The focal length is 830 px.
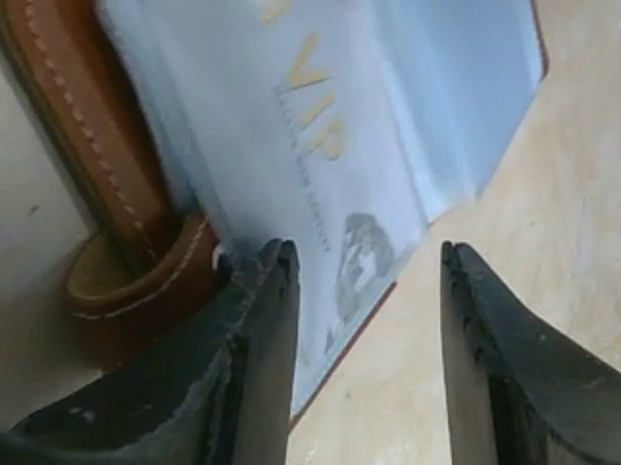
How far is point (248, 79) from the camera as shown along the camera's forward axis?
0.140 metres

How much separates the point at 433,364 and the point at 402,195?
0.204ft

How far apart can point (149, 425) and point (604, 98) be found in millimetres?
290

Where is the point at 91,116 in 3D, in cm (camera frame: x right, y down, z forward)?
(-3.1, -1.7, 12.1)

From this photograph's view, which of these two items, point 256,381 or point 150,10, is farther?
point 150,10

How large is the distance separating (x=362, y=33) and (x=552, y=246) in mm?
153

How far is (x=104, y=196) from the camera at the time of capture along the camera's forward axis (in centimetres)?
12.7

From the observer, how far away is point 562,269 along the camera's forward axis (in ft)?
0.985

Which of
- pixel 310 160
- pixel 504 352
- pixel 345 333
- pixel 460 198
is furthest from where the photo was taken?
pixel 460 198

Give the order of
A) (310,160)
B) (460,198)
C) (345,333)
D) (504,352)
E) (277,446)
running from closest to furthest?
(504,352)
(277,446)
(310,160)
(345,333)
(460,198)

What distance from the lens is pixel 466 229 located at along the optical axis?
23.6cm

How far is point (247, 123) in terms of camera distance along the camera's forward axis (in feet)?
0.459

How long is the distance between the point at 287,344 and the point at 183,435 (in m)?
0.062

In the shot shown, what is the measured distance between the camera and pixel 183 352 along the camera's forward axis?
0.096 metres

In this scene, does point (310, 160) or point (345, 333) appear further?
point (345, 333)

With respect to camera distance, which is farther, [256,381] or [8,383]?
[8,383]

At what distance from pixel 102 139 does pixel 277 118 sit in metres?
0.034

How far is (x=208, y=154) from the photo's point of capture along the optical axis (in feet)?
0.437

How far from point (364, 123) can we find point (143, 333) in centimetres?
6.6

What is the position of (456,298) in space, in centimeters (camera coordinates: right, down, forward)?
(2.1, 0.9, 11.7)

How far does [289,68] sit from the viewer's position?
148 mm

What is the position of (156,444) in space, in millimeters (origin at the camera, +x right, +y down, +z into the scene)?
(-12, 16, 65)

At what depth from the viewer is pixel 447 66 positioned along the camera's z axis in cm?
19.6
